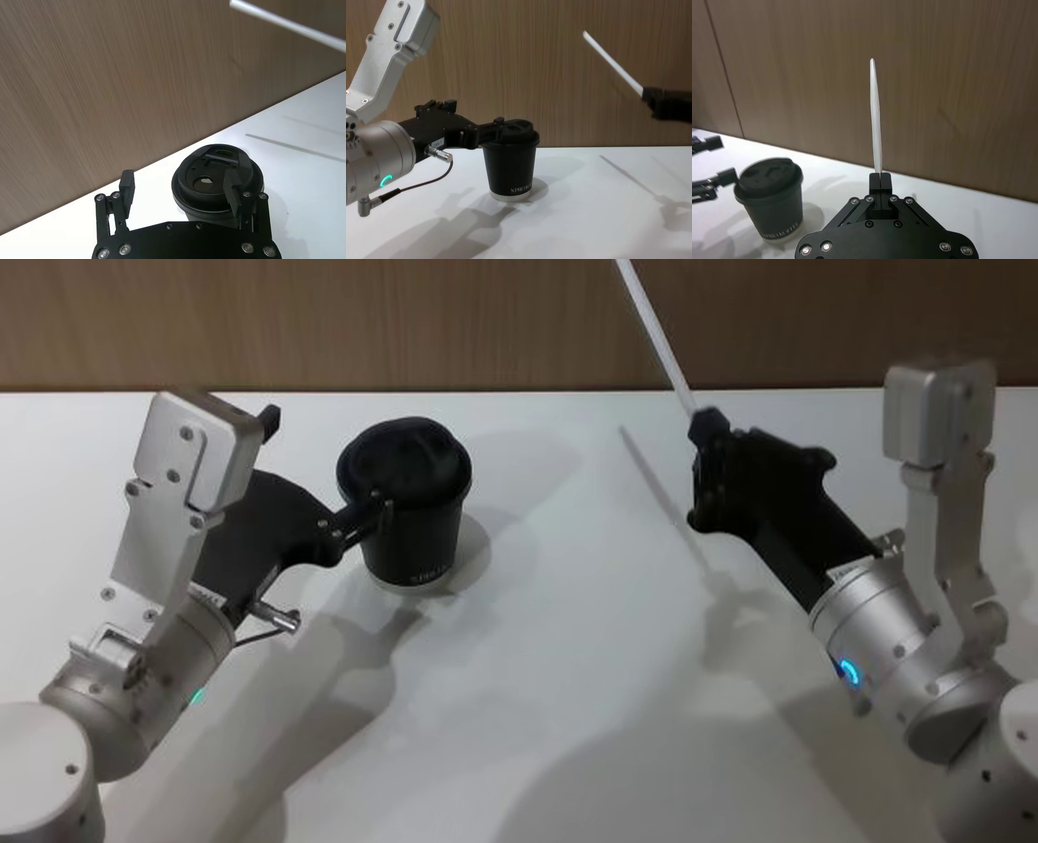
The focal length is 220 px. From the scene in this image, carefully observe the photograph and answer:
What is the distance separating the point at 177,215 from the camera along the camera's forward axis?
30.9 centimetres

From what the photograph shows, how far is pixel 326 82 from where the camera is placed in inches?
22.39

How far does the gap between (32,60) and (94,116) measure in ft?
0.371

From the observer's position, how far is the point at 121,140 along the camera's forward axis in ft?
1.272

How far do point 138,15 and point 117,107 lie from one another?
0.480 ft

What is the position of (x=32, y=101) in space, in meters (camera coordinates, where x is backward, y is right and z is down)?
(-0.306, -0.199, -0.040)

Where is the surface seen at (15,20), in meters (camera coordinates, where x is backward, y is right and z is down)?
(-0.269, -0.196, -0.136)

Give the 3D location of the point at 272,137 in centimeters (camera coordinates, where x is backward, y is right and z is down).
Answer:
(-41.4, 18.7, 1.5)

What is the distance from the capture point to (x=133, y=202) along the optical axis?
35.0 cm

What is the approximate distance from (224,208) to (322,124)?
343 mm

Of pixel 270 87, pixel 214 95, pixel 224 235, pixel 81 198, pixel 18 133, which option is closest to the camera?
pixel 224 235

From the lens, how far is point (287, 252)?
0.228m

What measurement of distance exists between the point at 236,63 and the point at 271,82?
11.8cm

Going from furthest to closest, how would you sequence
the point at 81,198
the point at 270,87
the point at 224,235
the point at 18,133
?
the point at 270,87
the point at 81,198
the point at 18,133
the point at 224,235

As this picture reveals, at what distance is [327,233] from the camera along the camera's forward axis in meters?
0.238

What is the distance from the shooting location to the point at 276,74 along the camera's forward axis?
0.498 m

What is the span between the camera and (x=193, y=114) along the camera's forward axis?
43.4cm

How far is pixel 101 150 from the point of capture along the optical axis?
1.235ft

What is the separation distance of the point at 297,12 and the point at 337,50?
19.3 cm

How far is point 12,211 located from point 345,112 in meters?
0.632

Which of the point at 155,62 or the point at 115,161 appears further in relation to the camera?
the point at 115,161

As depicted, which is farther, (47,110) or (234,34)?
(234,34)

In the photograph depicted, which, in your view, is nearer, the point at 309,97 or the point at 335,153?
the point at 335,153
